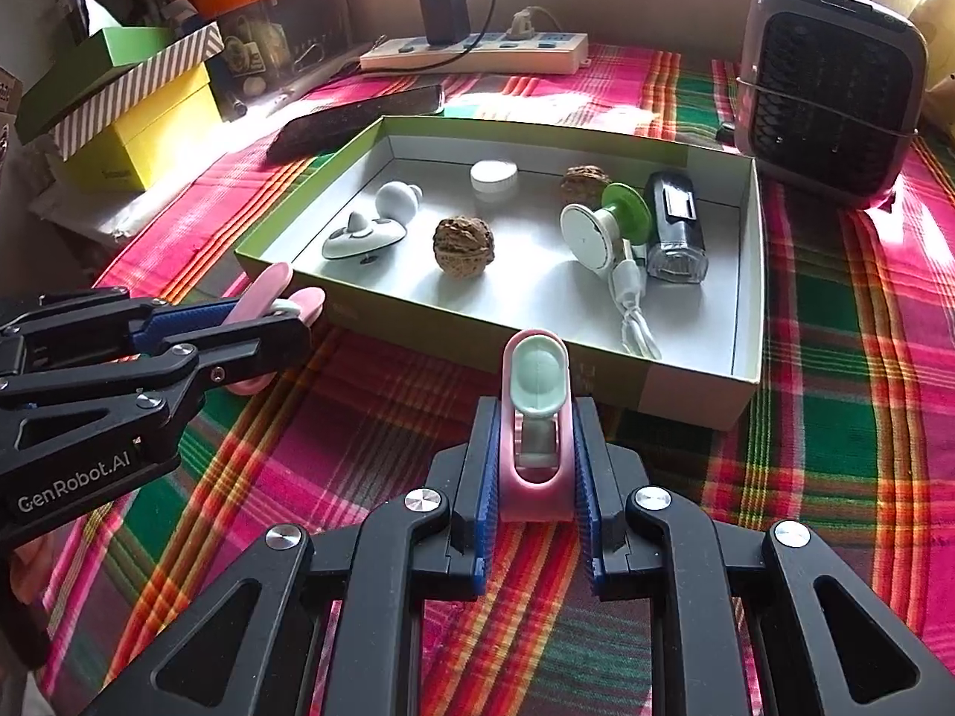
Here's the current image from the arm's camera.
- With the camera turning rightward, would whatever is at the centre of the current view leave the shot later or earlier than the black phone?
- later
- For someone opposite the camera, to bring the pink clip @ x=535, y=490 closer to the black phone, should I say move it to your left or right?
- right
